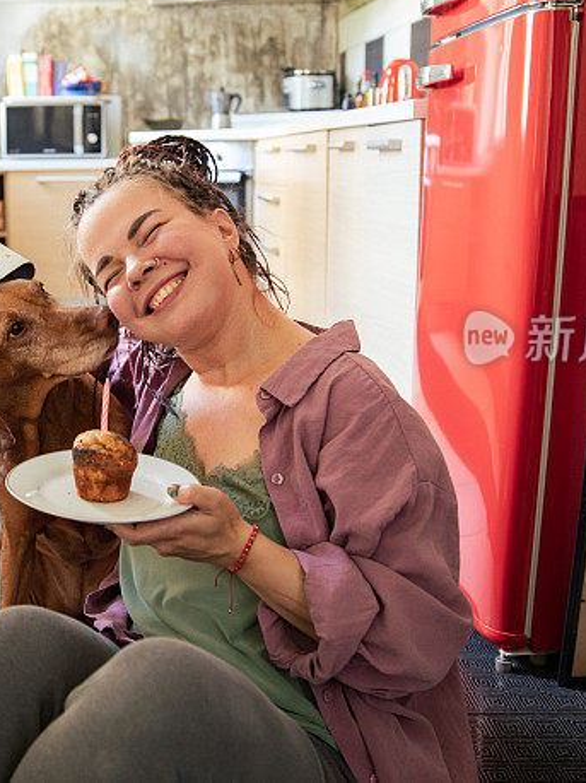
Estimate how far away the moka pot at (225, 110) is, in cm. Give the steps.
Endpoints: (220, 86), (220, 129)
True size ~ 25.5 cm
Size in pixels = 129 - 86 = 43 px
Focal length ~ 960 px
Depth = focal length * true size / size in pixels = 960 * 25.5 / 43 = 569.3 cm
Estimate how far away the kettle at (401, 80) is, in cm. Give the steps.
Endpoints: (399, 58), (399, 101)
True size ~ 14.3 cm
Size in pixels = 101 - 58 = 43 px
Depth = focal length * true size / size in pixels = 960 * 14.3 / 43 = 319.3 cm
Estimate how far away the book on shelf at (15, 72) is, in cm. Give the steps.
Endpoints: (13, 54), (15, 97)
True size ~ 26.9 cm
Size in pixels = sqrt((15 - 13)**2 + (97 - 54)**2) = 43 px
Depth = focal length * true size / size in pixels = 960 * 26.9 / 43 = 600.6 cm
